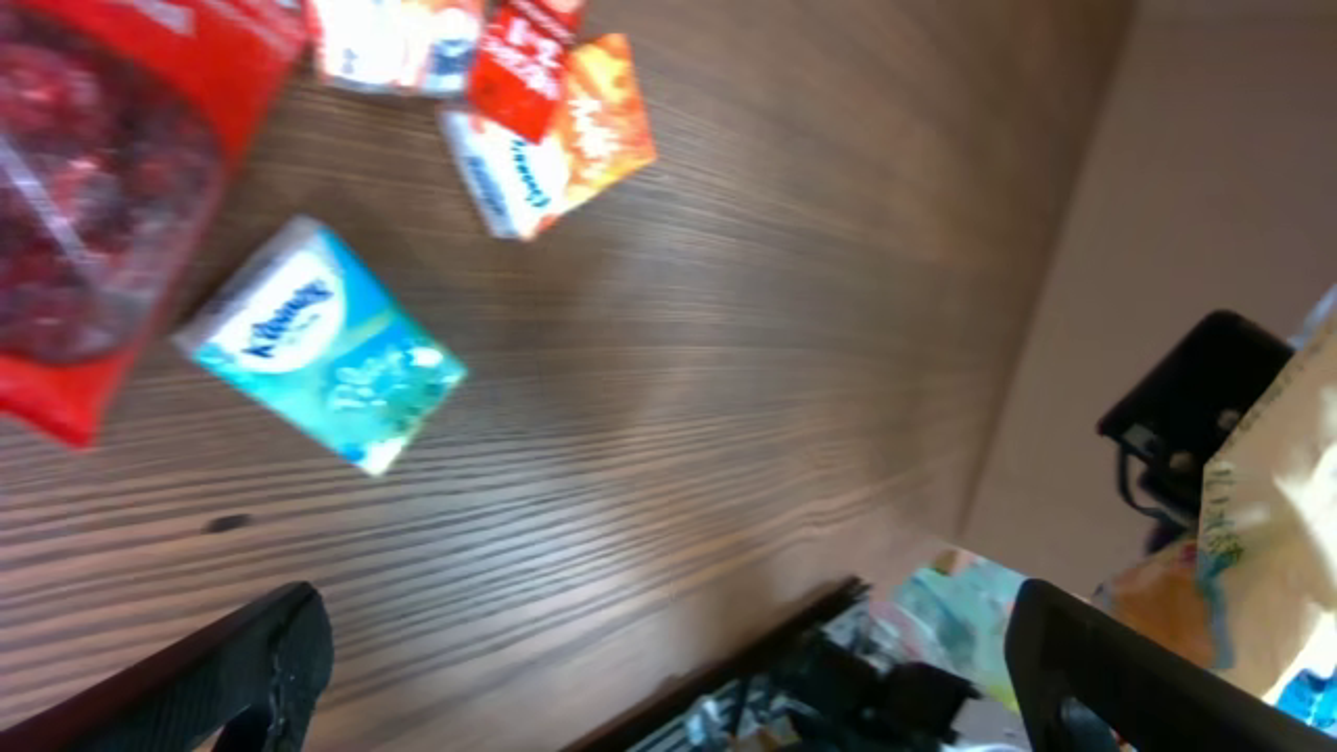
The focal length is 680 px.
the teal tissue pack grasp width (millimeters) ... 49
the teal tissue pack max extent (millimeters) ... 73
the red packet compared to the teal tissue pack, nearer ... red packet
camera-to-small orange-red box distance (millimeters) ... 237
